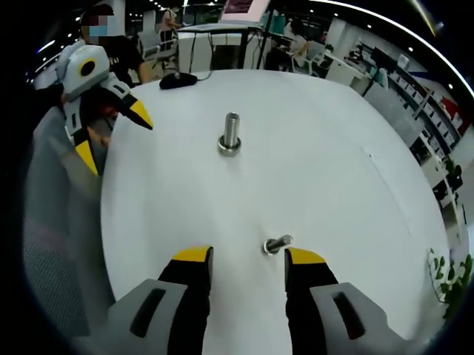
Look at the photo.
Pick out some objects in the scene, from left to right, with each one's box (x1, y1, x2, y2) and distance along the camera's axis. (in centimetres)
1. black computer mouse: [159, 72, 198, 89]; 34.6 cm
2. silver metal bolt: [218, 112, 241, 157]; 23.0 cm
3. silver metal bolt: [263, 234, 293, 254]; 16.1 cm

